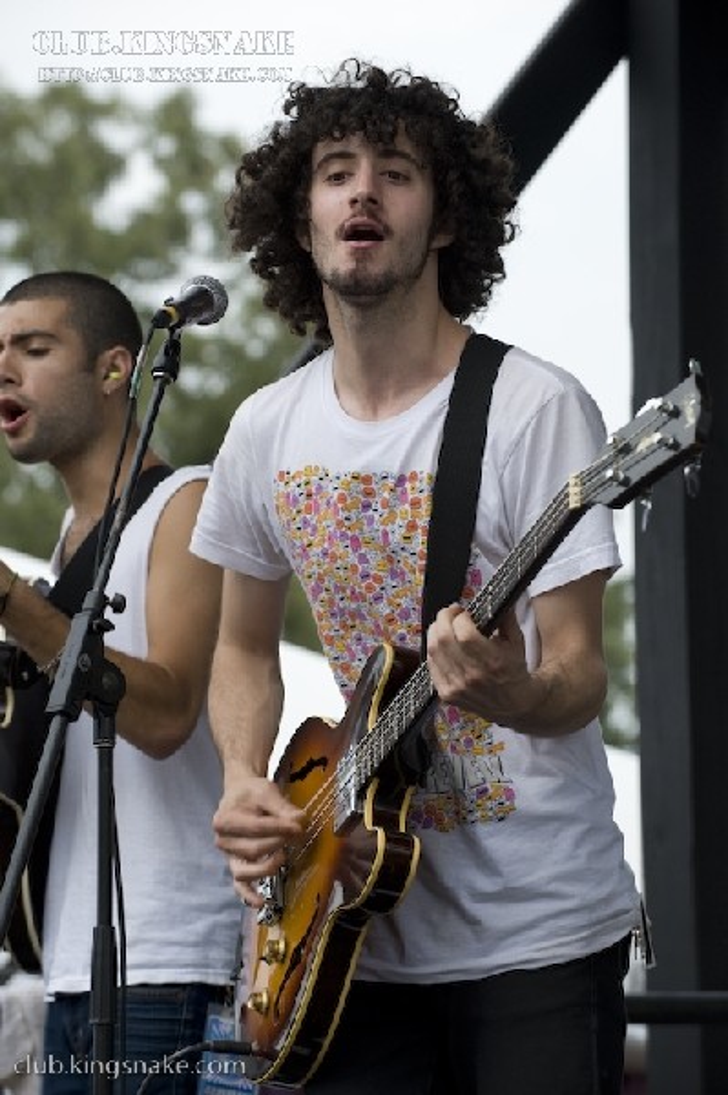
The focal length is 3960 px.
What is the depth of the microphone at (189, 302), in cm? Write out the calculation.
Edge pixels: (154, 313), (228, 305)
Real size across the view ≈ 11.7 cm
Size in pixels = √((228 - 154)² + (313 - 305)²) = 74 px
Distance from the camera = focal length · real size / size in pixels = 3960 · 11.7 / 74 = 626.1 cm
